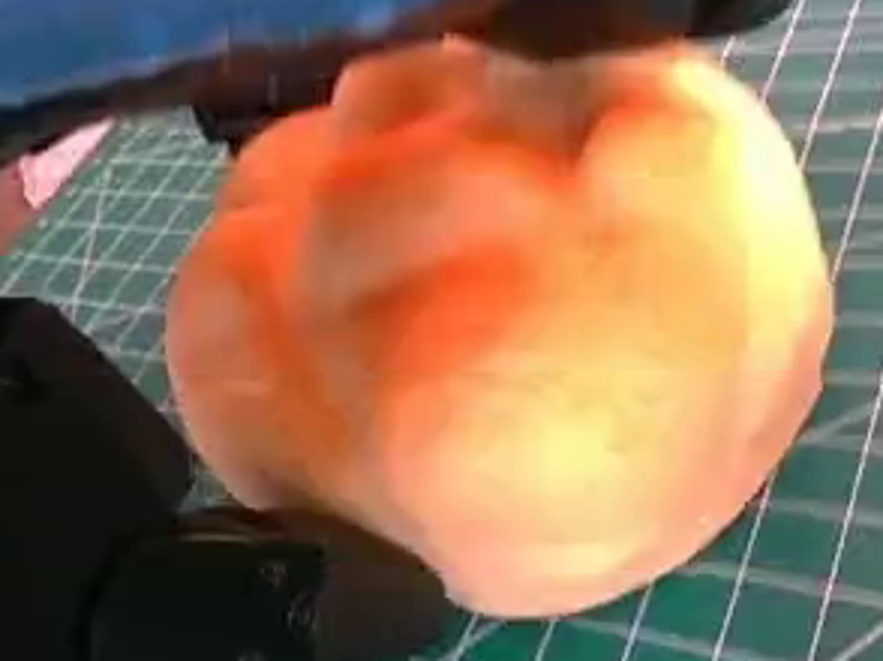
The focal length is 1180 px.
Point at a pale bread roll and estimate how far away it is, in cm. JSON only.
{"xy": [500, 307], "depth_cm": 11.6}
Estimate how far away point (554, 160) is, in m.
0.117
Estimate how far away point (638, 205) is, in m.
0.119
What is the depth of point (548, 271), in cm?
11.7
